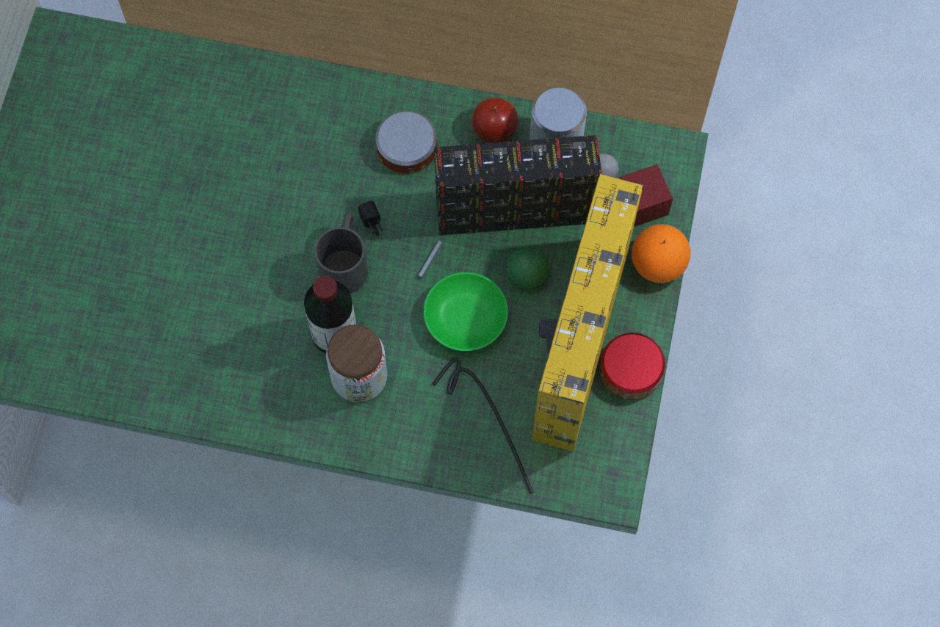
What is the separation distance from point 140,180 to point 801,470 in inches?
48.33

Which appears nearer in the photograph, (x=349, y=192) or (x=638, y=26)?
(x=349, y=192)

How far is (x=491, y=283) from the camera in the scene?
230.6 centimetres

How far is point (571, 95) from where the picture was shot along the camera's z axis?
2.312 metres

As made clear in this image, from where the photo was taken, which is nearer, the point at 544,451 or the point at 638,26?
the point at 544,451

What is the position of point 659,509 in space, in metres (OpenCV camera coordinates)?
(0.319, 0.330, 2.875)

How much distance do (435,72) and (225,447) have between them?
0.925 metres

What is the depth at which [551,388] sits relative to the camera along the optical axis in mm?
2059

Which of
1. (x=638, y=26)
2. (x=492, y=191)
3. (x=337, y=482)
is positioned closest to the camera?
(x=492, y=191)

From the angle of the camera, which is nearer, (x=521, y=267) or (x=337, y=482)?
(x=521, y=267)

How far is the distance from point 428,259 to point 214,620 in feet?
2.713

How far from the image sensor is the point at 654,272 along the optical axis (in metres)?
2.284

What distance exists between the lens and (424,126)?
2378mm

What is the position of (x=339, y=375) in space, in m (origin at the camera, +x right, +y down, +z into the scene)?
(-0.167, 0.079, 2.191)

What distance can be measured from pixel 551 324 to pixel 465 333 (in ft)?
0.382

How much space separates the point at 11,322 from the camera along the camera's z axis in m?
2.310

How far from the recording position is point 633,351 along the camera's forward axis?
2262 mm

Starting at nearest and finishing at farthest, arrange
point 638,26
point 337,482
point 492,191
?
1. point 492,191
2. point 638,26
3. point 337,482

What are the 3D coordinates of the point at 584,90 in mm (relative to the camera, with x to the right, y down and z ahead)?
(192, -374, 2878)

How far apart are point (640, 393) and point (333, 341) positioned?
407 millimetres

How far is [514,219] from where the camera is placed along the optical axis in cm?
232.7

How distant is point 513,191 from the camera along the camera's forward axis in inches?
88.27

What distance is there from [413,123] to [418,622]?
2.887 ft
